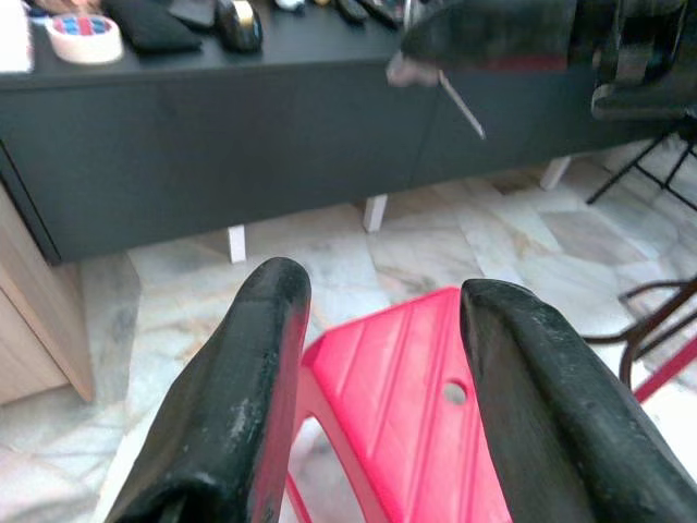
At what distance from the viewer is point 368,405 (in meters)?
0.470

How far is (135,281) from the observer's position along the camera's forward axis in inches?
42.29

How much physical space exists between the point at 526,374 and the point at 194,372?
0.161 ft

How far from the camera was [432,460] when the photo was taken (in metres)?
0.440

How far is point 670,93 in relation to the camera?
15.7 centimetres

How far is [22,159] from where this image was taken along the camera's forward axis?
2.142ft

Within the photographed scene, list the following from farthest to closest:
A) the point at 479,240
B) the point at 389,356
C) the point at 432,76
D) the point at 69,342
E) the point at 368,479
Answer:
the point at 479,240, the point at 69,342, the point at 389,356, the point at 368,479, the point at 432,76

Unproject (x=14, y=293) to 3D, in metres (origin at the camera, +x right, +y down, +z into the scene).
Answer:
(-0.468, 0.045, 0.612)

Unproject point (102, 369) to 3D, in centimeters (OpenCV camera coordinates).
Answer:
(-51.7, 22.5, 91.4)

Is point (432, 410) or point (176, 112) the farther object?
point (176, 112)

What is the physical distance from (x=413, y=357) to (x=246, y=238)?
2.677 ft

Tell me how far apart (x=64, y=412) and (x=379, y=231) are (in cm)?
88.0

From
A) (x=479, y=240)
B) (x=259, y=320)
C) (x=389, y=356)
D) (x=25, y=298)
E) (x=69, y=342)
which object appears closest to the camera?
(x=259, y=320)

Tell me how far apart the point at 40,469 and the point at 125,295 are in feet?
1.274

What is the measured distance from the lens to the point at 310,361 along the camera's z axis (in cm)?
50.9

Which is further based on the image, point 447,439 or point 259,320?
point 447,439

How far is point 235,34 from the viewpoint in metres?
0.729

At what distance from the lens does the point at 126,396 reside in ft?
2.906

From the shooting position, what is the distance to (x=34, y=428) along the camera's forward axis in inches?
32.28

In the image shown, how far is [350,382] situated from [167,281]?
75.9 cm

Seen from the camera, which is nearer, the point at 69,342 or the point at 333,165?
the point at 69,342

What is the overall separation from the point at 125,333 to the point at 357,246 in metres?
0.627

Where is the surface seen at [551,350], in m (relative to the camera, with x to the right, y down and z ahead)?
(0.030, 0.013, 0.066)
